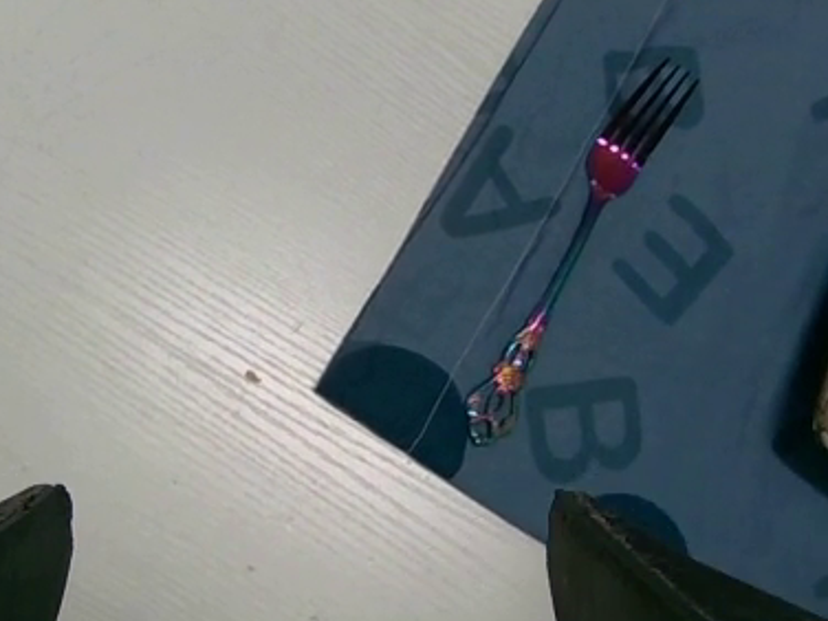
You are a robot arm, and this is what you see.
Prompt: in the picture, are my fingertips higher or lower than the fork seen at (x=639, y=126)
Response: lower

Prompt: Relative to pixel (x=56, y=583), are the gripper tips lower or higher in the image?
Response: higher

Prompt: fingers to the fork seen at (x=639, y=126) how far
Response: 13.8 inches

